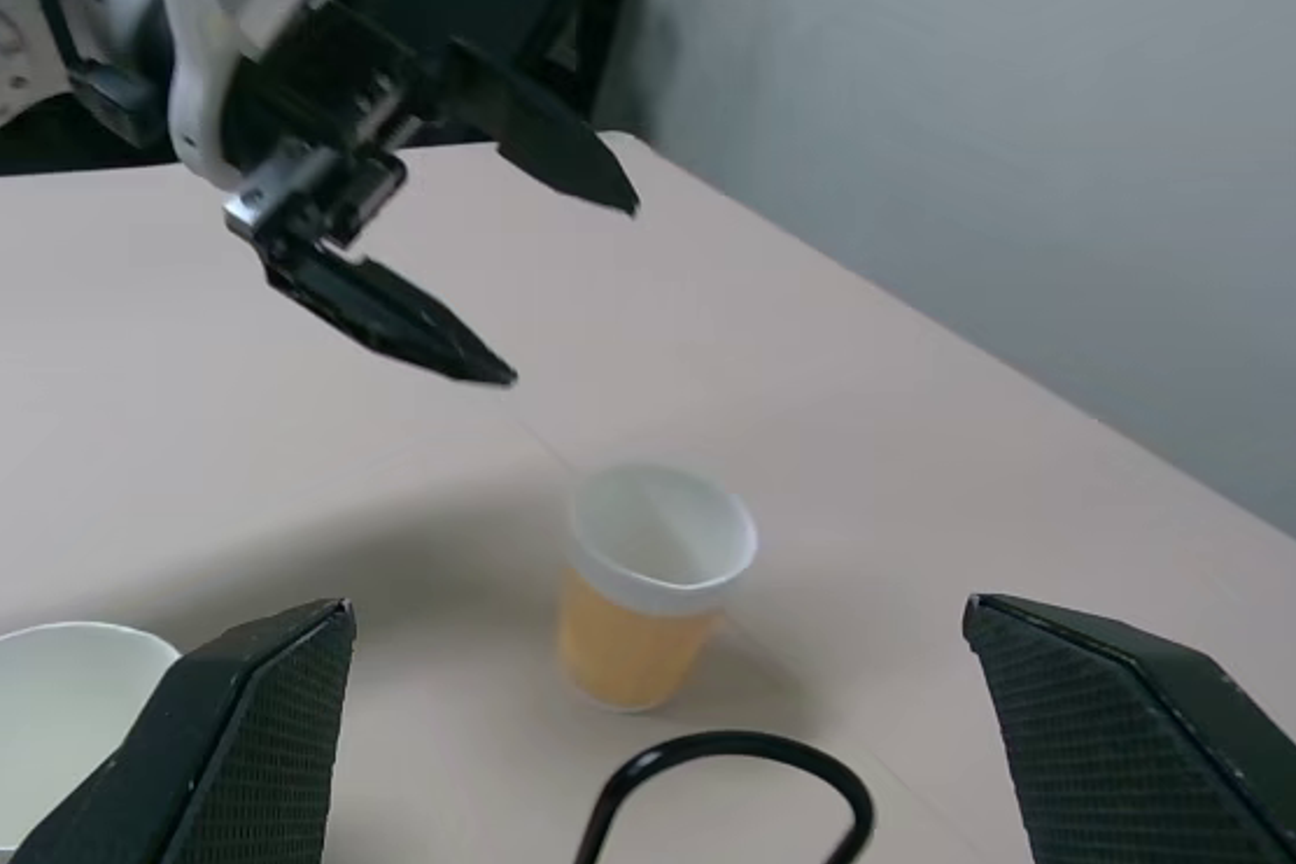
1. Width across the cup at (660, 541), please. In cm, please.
It's about 6.3 centimetres across.
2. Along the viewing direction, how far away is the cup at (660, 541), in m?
It's 0.374 metres away.
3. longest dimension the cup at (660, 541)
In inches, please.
I'd guess 3.8 inches.
